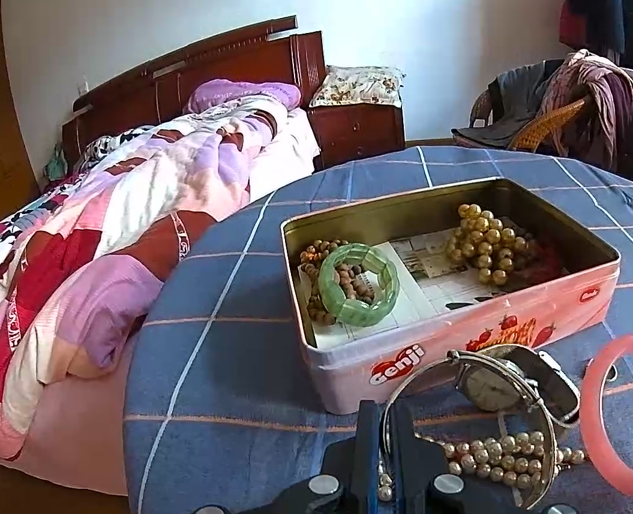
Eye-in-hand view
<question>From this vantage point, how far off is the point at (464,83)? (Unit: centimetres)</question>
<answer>213.5</answer>
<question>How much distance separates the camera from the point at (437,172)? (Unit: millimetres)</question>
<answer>422</answer>
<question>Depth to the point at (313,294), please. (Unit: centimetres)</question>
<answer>25.1</answer>
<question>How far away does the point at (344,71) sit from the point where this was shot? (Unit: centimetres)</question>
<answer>202.4</answer>
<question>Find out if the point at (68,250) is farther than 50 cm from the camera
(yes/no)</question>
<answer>Yes.</answer>
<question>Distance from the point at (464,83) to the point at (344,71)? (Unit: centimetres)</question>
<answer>80.6</answer>
